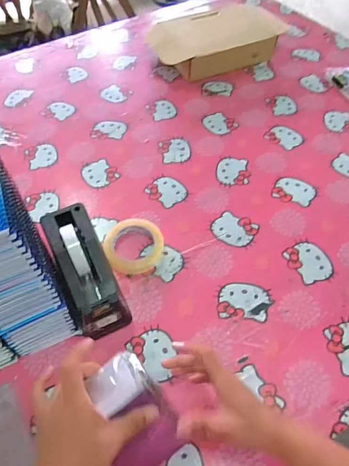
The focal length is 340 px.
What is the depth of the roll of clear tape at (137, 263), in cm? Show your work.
Edges: (102, 247), (164, 247)
Physical size ≈ 11.2 cm
Size in pixels = 164 − 102 = 62 px
Depth = focal length × physical size / size in pixels = 340 × 11.2 / 62 = 61.4 cm
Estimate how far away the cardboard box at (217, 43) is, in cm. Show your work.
Edges: (155, 56), (287, 25)
Physical size ≈ 37.8 cm
Size in pixels = √((287 − 155)² + (56 − 25)²) = 136 px
Depth = focal length × physical size / size in pixels = 340 × 37.8 / 136 = 94.5 cm
